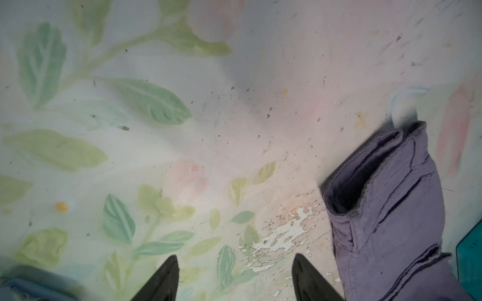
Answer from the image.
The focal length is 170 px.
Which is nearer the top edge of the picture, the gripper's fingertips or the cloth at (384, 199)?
The cloth at (384, 199)
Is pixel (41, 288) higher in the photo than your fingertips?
No
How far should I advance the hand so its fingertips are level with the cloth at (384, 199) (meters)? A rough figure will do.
Approximately 0.13 meters
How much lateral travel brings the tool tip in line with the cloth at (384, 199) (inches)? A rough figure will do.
8 inches right
